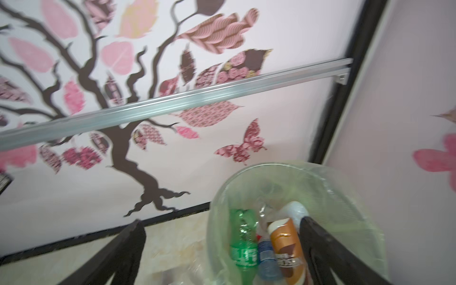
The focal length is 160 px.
Query: How much left-right adjustment before the fingers are lined up with the green bottle at (243, 244), in cm? Format: JSON Count left as positive.
Result: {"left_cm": -4.9}
Query: Exercise: find the lateral displacement from the fingertips to the brown-labelled bottle at (286, 249). (Unit: cm) Format: JSON Use signs: + is left.
Result: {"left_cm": -13.1}
Query: how far do the fingers have to go forward to get to the brown-labelled bottle at (286, 249)
(Unit: cm) Format: JSON
Result: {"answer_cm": 12.3}
Query: In the approach direction, what's the distance between the fingertips and the green bottle at (243, 244), in cm? Format: JSON
Result: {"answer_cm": 14.3}
